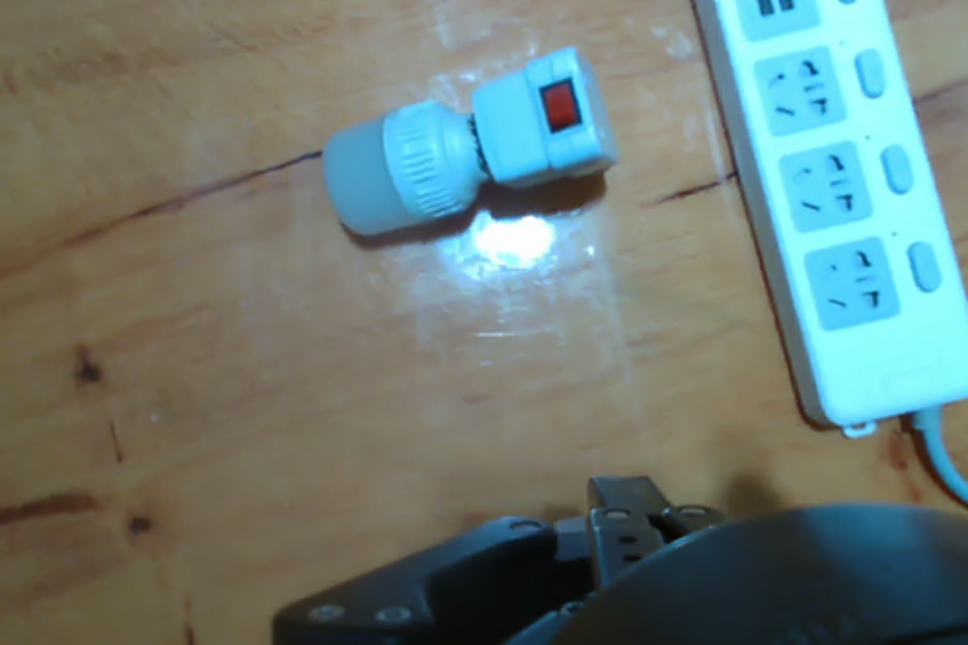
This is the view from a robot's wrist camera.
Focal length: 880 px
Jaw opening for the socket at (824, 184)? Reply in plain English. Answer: 1.2 inches or so.
